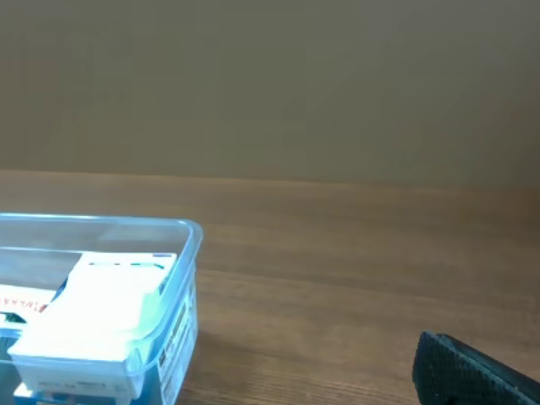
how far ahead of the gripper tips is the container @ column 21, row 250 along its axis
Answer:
Approximately 26.6 cm.
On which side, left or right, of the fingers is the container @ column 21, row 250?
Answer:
Left.
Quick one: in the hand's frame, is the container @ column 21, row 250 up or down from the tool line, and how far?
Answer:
Down by 14.4 cm.
